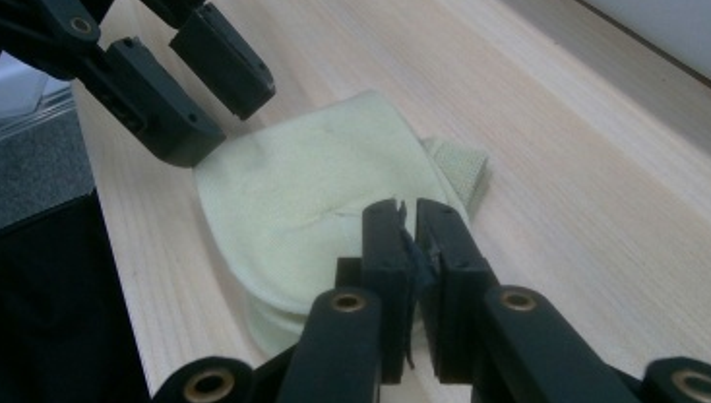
Input: In three-dimensional space, how far apart are the ribbed cuff located at 462,173 and the cloth located at 297,194, in cm? Round it. Number only.
Output: 6
Input: Judge whether the cloth located at 297,194 lies more than 8 cm away from the camera. Reply YES or NO.
Output: YES.
Input: Estimate how far from the lens the ribbed cuff located at 462,173 is. Measure in cm. Round it. Number only.
Output: 16
Input: Estimate depth: point 216,33. Measure in cm. Round it. Number only.
Output: 16
